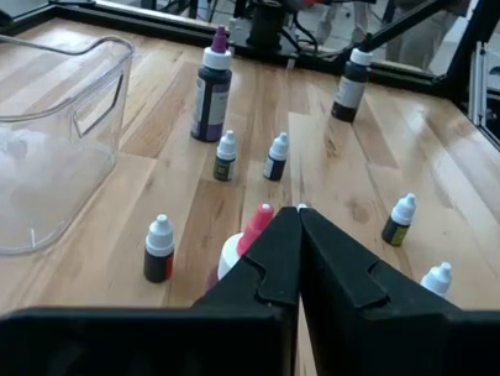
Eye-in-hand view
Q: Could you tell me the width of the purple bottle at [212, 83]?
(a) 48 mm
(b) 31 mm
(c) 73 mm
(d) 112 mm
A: b
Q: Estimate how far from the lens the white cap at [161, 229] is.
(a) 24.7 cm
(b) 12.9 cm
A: a
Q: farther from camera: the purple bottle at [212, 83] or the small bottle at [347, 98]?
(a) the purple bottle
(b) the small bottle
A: b
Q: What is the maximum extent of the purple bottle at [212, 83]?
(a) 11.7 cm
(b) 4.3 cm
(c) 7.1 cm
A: a
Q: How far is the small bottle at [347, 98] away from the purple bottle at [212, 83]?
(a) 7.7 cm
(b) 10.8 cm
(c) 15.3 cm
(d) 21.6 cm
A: d
